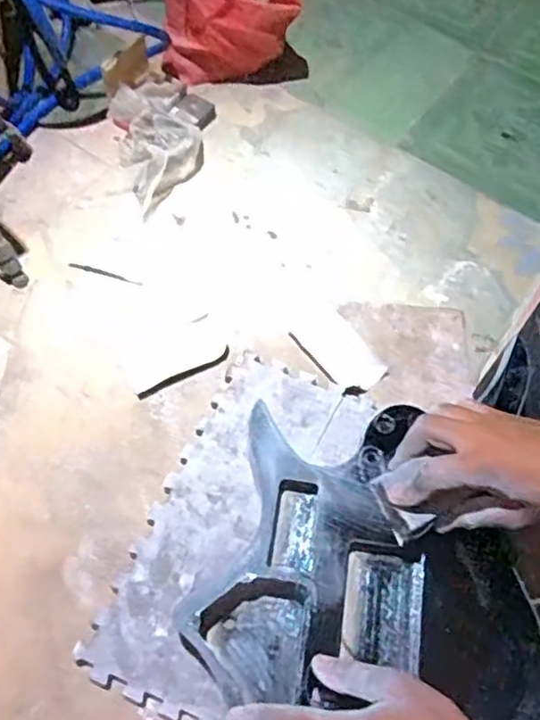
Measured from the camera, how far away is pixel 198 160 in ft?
4.223

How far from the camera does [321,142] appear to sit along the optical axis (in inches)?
52.66

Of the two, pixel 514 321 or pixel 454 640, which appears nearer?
pixel 454 640

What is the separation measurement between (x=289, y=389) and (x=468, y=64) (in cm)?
117.6

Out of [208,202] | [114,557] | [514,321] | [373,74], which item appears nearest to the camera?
[114,557]

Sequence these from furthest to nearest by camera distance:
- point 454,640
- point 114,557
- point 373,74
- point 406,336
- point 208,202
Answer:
1. point 373,74
2. point 208,202
3. point 406,336
4. point 114,557
5. point 454,640

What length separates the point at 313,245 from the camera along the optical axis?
122.8 cm

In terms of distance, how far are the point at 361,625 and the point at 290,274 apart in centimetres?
79.0

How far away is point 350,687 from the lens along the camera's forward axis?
0.445 metres

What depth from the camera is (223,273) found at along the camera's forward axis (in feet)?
3.946

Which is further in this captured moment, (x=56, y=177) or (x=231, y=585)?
(x=56, y=177)

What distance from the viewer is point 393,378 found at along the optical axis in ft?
2.075

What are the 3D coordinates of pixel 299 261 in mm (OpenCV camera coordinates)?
(55, -180, 1213)

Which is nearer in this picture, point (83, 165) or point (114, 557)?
point (114, 557)

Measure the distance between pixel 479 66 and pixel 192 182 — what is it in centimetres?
71.9

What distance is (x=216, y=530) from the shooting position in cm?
55.6

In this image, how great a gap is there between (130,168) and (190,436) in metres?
0.815

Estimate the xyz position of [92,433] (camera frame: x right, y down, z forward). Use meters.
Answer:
(-0.161, 0.067, 0.605)

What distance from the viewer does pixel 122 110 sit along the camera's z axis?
1.303m

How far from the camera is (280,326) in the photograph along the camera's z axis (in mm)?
1159

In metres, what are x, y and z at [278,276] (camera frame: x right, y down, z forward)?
(0.017, -0.152, 1.199)

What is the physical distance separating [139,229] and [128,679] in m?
0.886

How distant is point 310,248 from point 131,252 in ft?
1.069
